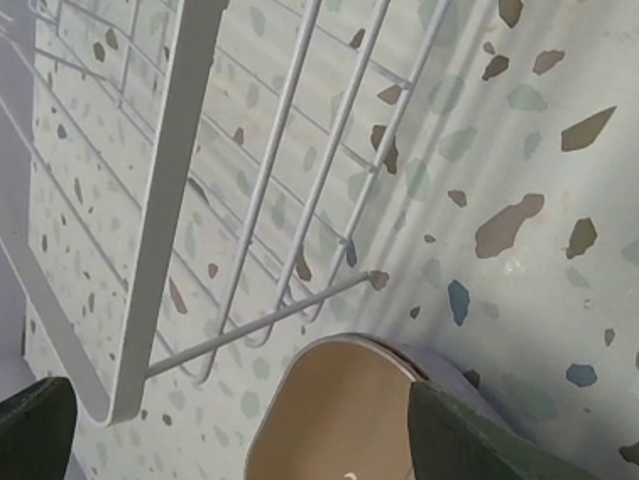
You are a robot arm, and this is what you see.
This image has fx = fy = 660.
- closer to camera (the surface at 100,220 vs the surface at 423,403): The surface at 423,403
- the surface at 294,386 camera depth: 0.255 m
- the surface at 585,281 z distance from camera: 0.201 m
